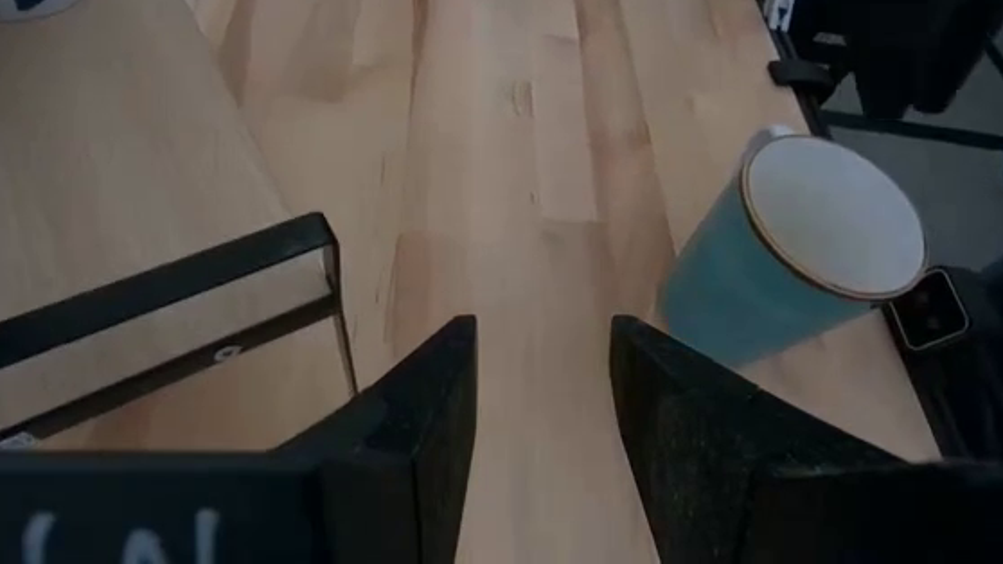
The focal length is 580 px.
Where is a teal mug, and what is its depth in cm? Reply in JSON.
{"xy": [791, 268], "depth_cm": 25.9}
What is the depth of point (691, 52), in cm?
52.0
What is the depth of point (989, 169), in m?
1.932
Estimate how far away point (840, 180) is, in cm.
29.2
